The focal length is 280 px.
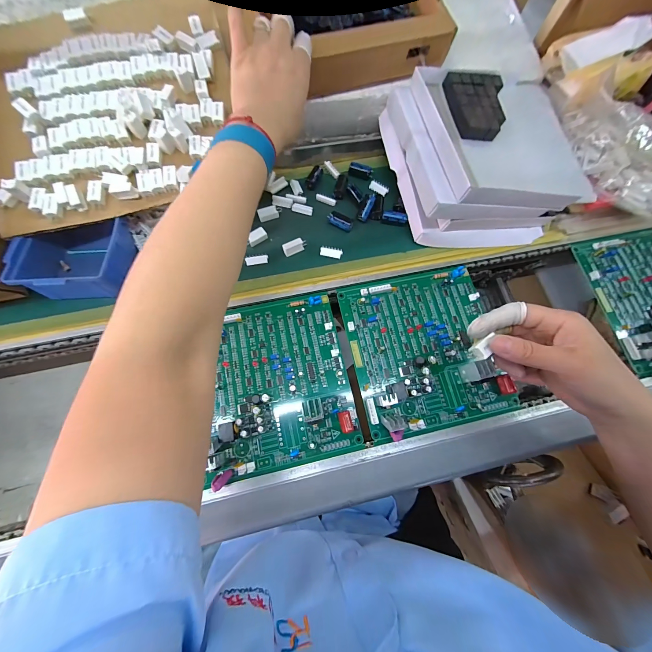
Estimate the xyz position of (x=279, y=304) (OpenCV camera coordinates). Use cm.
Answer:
(-5.7, -2.7, 34.3)

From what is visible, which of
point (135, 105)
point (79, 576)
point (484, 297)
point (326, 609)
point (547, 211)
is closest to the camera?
point (79, 576)

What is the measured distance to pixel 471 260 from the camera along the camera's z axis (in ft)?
1.226

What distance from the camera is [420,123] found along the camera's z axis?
347 millimetres

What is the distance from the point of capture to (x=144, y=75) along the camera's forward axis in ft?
1.074

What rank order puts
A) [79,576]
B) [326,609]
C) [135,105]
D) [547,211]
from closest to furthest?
[79,576]
[326,609]
[135,105]
[547,211]

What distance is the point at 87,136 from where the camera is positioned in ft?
1.021

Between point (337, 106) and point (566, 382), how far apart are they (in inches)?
16.60

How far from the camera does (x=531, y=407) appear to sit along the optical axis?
0.319 m

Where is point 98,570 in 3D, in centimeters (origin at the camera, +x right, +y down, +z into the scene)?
(-8.1, 8.6, 9.8)

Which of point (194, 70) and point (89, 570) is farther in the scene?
point (194, 70)

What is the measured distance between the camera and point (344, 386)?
319 millimetres

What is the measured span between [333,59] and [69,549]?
1.593 ft

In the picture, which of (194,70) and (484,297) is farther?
(484,297)

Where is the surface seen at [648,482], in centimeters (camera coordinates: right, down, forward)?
(26.3, 12.8, 22.5)

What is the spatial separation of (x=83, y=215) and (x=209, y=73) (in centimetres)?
22.3

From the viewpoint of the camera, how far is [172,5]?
342 mm

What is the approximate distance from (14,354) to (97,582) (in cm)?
37.0

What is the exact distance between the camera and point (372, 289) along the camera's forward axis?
1.151ft

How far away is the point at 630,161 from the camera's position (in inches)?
14.12

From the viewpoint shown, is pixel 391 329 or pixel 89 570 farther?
pixel 391 329

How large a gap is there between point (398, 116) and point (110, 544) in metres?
0.467

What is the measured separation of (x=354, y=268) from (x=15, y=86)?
43.8 cm
